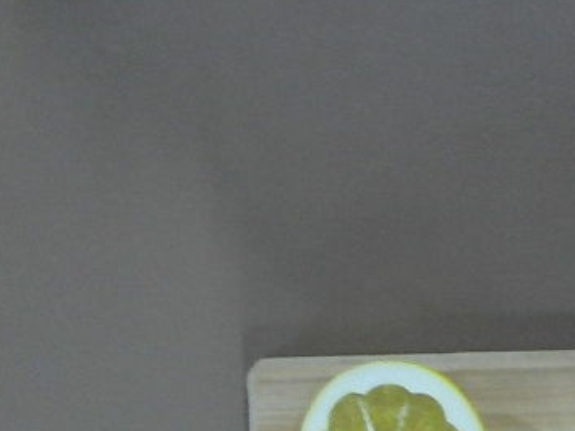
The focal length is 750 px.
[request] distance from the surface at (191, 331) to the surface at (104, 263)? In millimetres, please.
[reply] 39
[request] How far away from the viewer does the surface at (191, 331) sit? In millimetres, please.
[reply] 266
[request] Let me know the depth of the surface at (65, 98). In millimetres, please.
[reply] 269
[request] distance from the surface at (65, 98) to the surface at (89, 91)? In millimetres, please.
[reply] 9
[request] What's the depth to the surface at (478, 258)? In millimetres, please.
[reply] 251
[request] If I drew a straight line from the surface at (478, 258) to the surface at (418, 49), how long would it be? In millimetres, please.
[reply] 74
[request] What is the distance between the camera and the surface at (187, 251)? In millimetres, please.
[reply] 265
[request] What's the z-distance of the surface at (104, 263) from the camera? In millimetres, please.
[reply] 270
